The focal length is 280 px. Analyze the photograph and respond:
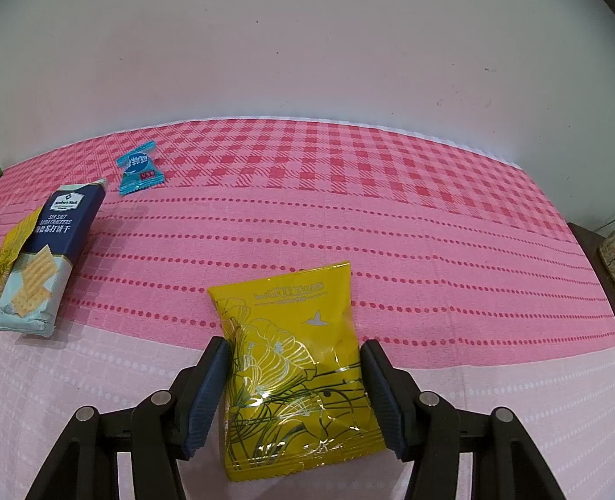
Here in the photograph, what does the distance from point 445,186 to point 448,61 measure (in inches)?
7.48

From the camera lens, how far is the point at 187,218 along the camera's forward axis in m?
0.183

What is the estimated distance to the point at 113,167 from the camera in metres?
0.244

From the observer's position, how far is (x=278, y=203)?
0.649 feet

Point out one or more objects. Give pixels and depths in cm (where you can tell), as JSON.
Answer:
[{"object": "yellow foil packet", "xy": [299, 365], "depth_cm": 9.8}, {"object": "blue candy", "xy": [139, 173], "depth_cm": 20.6}, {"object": "cracker pack", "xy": [45, 258]}]

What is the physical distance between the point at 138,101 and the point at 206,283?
1.117 feet

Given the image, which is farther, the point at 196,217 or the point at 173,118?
the point at 173,118

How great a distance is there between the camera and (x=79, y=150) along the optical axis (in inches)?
11.71

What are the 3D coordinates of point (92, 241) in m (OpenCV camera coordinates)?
(-0.164, -0.010, 0.164)

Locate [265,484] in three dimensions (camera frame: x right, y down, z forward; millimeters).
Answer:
(-16, 93, 79)

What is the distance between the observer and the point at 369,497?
0.249 ft

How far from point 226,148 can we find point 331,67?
167mm

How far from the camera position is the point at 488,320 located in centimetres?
13.9

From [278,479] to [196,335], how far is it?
79 millimetres

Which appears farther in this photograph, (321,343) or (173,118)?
(173,118)

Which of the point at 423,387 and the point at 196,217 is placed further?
the point at 196,217

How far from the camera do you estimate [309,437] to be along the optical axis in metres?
0.083

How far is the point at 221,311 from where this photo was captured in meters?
0.120
